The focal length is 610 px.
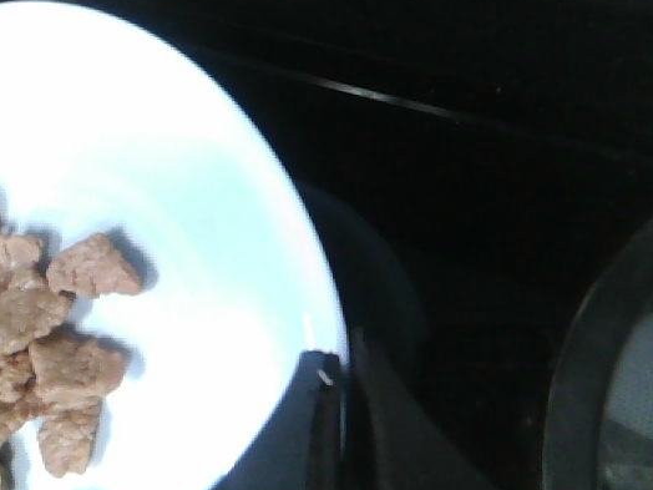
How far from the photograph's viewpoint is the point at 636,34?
17.3 cm

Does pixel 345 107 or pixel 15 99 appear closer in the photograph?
pixel 15 99

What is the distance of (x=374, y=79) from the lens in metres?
0.190

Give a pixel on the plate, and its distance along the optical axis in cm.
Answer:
[151, 181], 14.2 cm

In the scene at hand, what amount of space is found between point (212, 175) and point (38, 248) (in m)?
0.057

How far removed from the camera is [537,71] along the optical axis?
17.8 centimetres

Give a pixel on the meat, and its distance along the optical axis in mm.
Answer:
(25,355), 150 mm

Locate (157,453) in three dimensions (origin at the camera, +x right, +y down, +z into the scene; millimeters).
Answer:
(-39, 49, 146)

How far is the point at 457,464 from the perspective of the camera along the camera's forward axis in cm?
7.6

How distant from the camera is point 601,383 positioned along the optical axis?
0.150 meters

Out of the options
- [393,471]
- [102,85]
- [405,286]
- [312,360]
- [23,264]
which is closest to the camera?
[393,471]

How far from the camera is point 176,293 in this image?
0.145 metres

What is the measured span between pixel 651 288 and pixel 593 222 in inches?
0.97

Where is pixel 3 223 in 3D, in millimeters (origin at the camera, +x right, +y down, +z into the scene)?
(-84, -6, 161)

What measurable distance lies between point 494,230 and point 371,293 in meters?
0.039

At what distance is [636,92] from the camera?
0.558 feet

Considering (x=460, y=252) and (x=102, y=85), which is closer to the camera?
(x=102, y=85)

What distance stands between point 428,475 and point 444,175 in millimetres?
119

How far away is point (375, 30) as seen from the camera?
0.194 m
